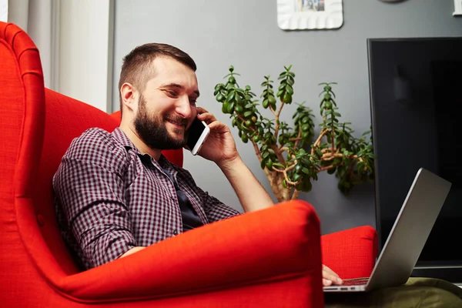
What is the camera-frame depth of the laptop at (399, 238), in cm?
92.2
